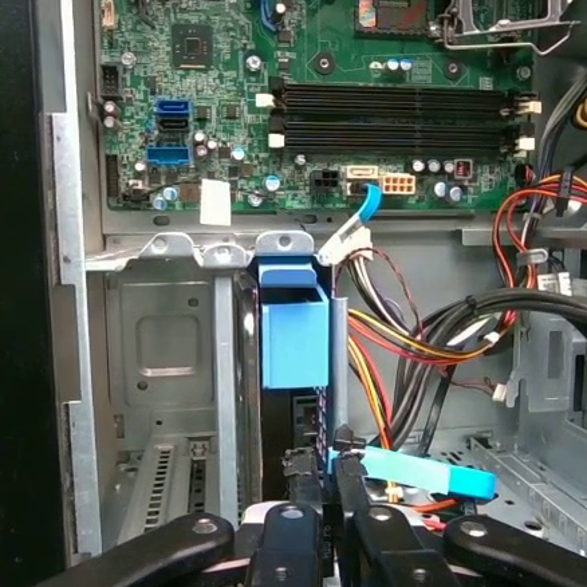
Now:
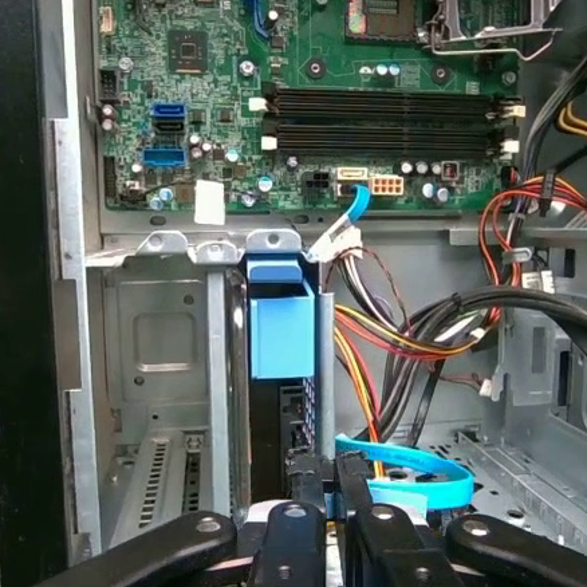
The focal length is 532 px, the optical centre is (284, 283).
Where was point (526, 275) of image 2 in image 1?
[541, 277]
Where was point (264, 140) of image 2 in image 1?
[271, 137]
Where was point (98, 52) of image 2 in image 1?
[100, 47]
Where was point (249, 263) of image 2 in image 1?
[261, 267]
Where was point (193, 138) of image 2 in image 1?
[198, 136]
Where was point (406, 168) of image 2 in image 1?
[418, 166]
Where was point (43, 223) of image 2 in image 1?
[40, 224]
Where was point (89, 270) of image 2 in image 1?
[89, 273]
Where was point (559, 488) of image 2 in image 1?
[577, 498]
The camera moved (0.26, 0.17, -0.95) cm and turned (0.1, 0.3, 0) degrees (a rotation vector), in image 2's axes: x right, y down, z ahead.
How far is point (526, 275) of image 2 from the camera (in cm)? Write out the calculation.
In image 1: (541, 277)
Lens distortion: small
With the camera's turn undone = (541, 277) rotated by (-0.1, -0.3, 0) degrees = (538, 278)
Disparity in x = 538 - 526 = 12 px
Pixels from centre = 538 - 284 = 254 px
Depth = (focal length · move right - pixels from centre · move ahead) / disparity = (532 · 0.26 - 254 · (-0.95)) / 12 = (138.32 - (-241.3)) / 12 = 379.62 / 12 = 31.6 cm
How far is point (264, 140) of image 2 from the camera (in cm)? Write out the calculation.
In image 1: (271, 137)
Lens distortion: small
With the camera's turn undone = (271, 137) rotated by (-0.1, -0.3, 0) degrees = (268, 138)
Disparity in x = 268 - 264 = 4 px, too small to triangulate
Estimated depth ≈ 29.1 cm
